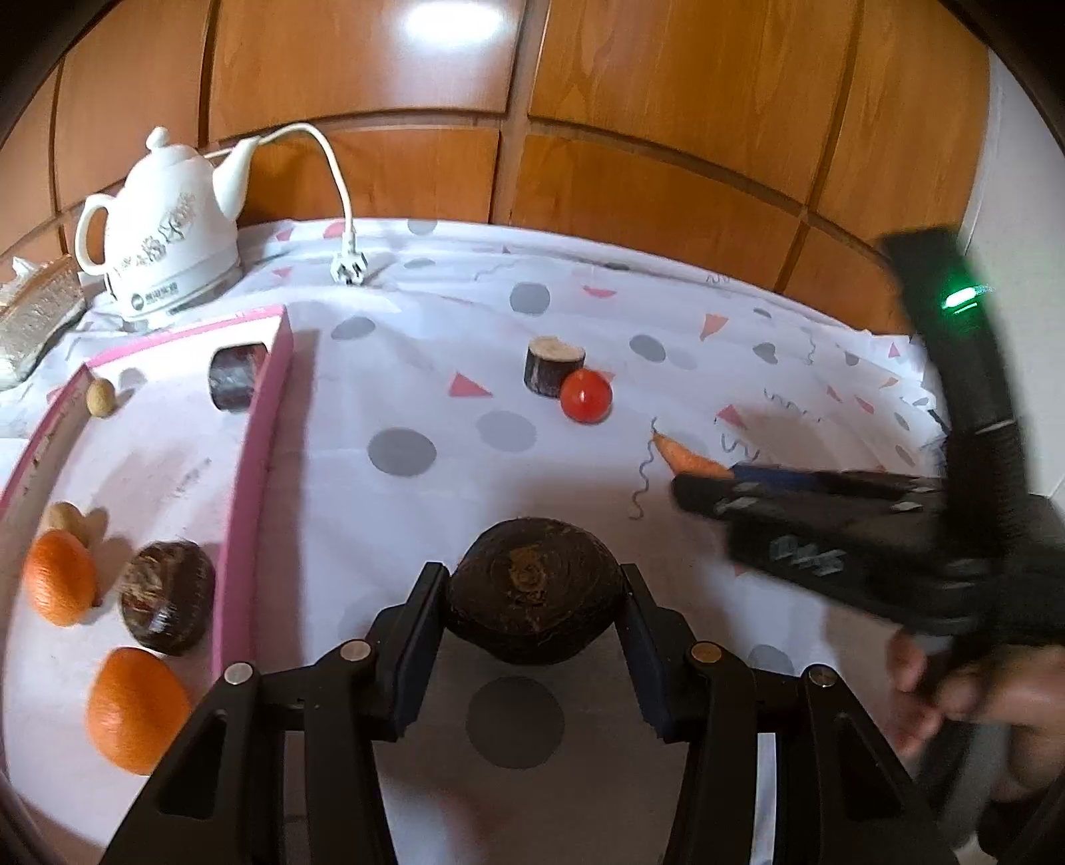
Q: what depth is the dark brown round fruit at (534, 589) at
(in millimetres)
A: Its depth is about 102 mm.
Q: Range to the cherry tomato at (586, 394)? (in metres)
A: 0.207 m.
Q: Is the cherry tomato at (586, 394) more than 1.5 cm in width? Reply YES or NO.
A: YES
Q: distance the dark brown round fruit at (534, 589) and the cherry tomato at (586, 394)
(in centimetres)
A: 12.8 cm
